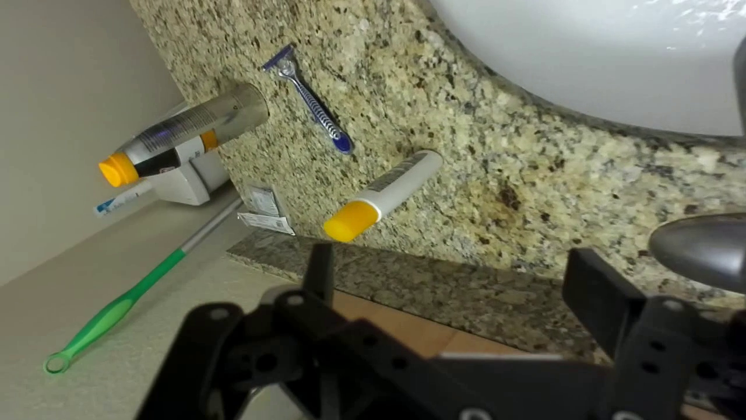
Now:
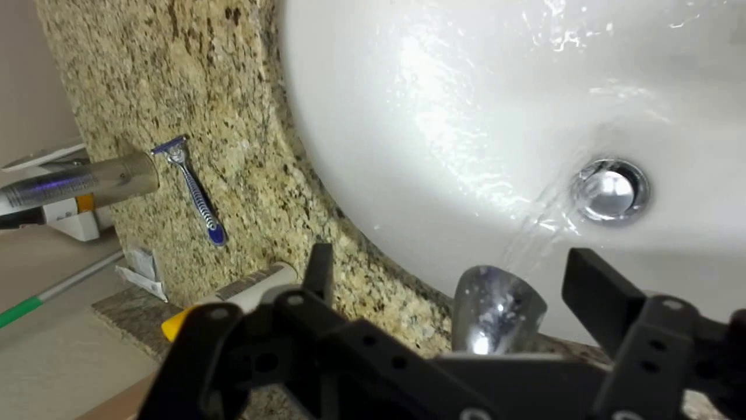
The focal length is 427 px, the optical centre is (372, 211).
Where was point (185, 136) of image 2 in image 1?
[292, 44]
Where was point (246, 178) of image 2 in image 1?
[369, 66]
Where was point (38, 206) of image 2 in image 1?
[171, 148]
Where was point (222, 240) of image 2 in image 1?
[349, 148]
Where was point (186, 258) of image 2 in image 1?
[309, 182]
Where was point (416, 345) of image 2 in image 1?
[612, 199]
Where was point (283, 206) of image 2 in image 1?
[419, 84]
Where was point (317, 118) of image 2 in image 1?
out of view
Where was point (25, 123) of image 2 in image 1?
[120, 110]
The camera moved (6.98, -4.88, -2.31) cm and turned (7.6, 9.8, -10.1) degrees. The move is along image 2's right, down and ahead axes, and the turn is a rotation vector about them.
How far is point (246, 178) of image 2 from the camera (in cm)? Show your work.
Same point in image 1: (369, 66)
Lens distortion: small
Without the rotation = (369, 66) rotated by (-7.6, -9.8, 10.1) degrees = (317, 121)
Disparity in x = 317 - 246 = 71 px
Pixels from centre = 317 - 372 = -55 px
Depth = (focal length · move right - pixels from centre · move ahead) / disparity = (427 · 6.98 - (-55) · (-2.31)) / 71 = (2980.46 - 127.05) / 71 = 2853.41 / 71 = 40.2 cm
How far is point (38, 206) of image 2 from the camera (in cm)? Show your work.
Same point in image 1: (171, 148)
Lens distortion: small
Without the rotation = (171, 148) rotated by (-7.6, -9.8, 10.1) degrees = (89, 158)
Disparity in x = 89 - 38 = 51 px
Pixels from centre = 89 - 372 = -283 px
Depth = (focal length · move right - pixels from centre · move ahead) / disparity = (427 · 6.98 - (-283) · (-2.31)) / 51 = (2980.46 - 653.73) / 51 = 2326.73 / 51 = 45.6 cm
